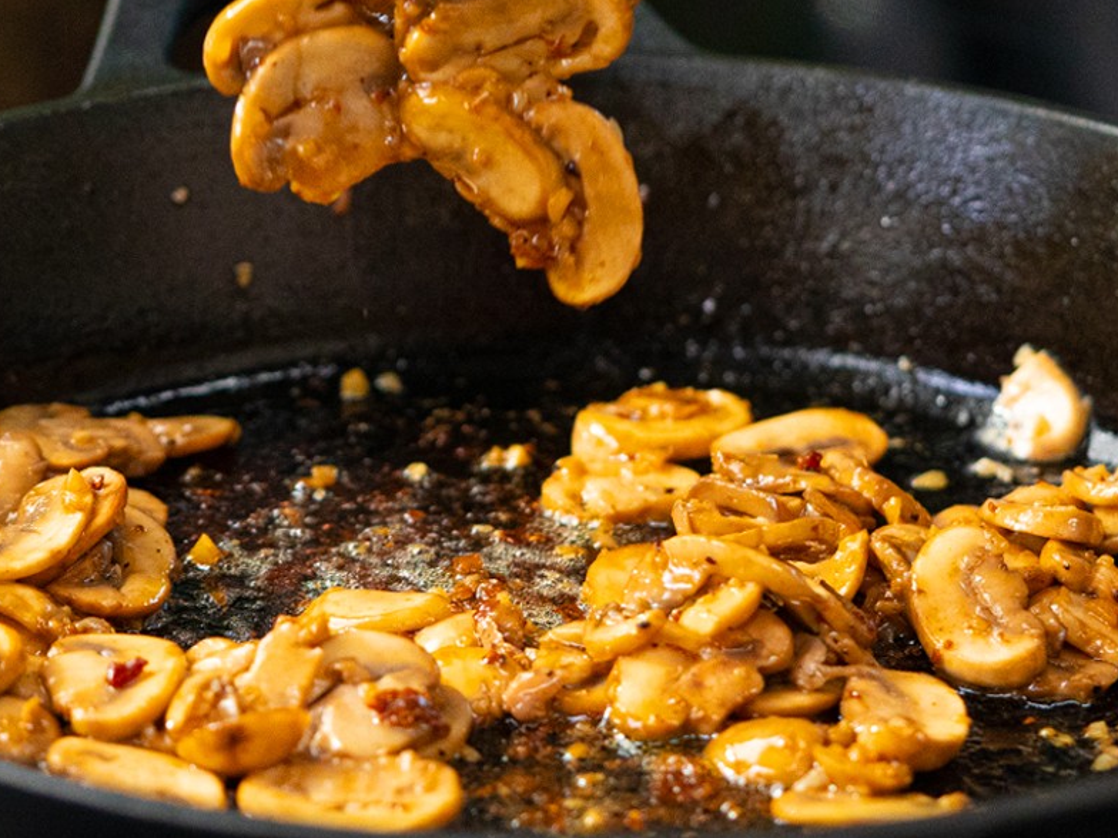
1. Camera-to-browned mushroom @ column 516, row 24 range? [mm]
580
